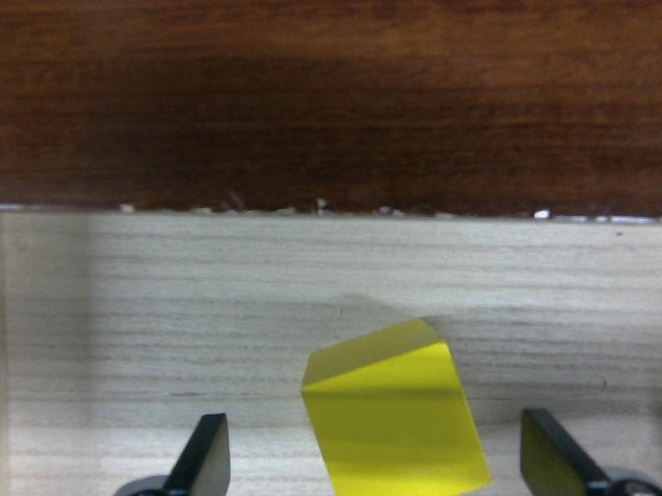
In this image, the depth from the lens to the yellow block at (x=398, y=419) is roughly 14.1 cm.
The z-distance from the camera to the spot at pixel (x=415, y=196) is 9.6 cm.
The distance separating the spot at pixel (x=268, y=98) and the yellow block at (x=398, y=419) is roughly 9.7 cm.
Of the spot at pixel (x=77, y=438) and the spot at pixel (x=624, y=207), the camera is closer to the spot at pixel (x=624, y=207).
